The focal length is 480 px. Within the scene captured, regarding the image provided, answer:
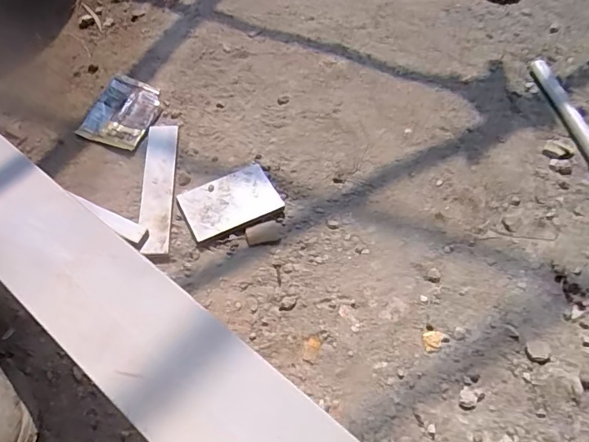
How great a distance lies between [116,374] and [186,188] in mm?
304

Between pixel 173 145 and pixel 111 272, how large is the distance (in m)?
0.299

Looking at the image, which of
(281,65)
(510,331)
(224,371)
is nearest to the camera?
(224,371)

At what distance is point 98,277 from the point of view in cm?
32.9

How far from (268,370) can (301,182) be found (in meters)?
0.329

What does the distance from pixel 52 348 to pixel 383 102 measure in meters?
0.516

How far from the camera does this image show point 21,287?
332mm

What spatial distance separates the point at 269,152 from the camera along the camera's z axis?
2.009ft

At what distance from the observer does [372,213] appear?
572 mm

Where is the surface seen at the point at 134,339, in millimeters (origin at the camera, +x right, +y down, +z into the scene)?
(-107, 79, 308)

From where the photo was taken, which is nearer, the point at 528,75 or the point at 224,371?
the point at 224,371

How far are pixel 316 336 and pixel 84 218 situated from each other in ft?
0.842

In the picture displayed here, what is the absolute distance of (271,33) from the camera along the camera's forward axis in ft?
2.448

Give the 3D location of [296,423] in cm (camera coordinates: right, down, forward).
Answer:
(0.0, 11.6, 28.0)

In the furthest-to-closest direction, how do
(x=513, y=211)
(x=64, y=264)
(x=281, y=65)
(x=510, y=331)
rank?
(x=281, y=65)
(x=513, y=211)
(x=510, y=331)
(x=64, y=264)

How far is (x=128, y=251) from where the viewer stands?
13.10 inches

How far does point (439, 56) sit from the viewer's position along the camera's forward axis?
750mm

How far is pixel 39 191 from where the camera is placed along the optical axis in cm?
37.4

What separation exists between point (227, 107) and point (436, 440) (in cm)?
46.3

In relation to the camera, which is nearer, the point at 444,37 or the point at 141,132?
the point at 141,132

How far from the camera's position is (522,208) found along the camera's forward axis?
1.969ft

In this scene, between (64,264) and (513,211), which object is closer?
(64,264)

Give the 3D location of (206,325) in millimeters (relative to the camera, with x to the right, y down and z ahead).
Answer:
(-58, 67, 306)
